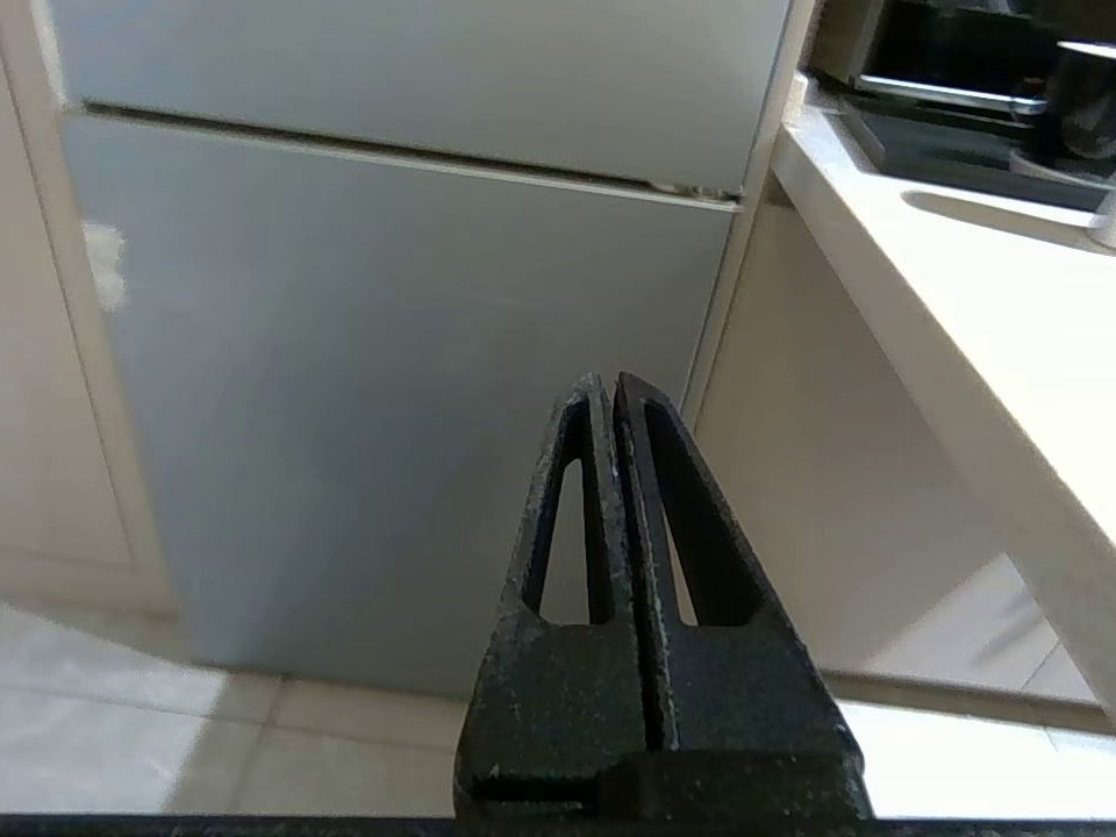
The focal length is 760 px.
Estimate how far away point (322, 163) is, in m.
0.678
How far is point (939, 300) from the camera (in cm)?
40.3
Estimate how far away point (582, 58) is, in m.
0.618
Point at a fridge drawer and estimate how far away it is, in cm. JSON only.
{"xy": [582, 85], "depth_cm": 62.9}
